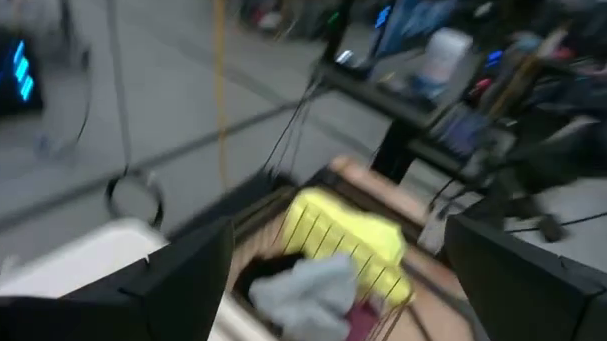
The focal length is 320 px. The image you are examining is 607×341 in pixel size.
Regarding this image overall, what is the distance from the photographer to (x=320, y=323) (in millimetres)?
453

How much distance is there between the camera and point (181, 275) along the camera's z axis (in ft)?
0.238

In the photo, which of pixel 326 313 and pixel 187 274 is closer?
pixel 187 274

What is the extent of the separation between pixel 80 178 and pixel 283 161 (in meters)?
1.245

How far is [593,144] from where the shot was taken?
1.313ft

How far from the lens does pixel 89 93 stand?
2.395m

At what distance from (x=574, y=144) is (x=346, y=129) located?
2.644m

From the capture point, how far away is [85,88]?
243.8cm

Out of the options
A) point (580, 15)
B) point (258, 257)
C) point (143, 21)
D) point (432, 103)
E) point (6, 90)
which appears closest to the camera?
point (258, 257)

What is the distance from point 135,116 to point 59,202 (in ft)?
3.017

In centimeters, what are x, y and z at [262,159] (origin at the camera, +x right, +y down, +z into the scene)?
(-29.4, -7.9, 234.0)

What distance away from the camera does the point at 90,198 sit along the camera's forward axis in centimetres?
165.9

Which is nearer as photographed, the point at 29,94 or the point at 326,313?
the point at 326,313

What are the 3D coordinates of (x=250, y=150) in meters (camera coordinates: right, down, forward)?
(-0.386, -0.146, 2.377)

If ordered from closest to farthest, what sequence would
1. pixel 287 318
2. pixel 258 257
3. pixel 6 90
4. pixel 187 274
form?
pixel 187 274, pixel 287 318, pixel 258 257, pixel 6 90

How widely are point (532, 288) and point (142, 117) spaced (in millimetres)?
2616

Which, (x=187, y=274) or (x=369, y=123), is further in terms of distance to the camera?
(x=369, y=123)

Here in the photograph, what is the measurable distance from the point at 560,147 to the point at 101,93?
9.164ft

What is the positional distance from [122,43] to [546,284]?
152.91 inches

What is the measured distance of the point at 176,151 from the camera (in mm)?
2153

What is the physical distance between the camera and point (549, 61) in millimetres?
2979

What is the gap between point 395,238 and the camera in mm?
693

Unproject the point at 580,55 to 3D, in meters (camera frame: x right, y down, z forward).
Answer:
(2.592, -1.076, 2.959)
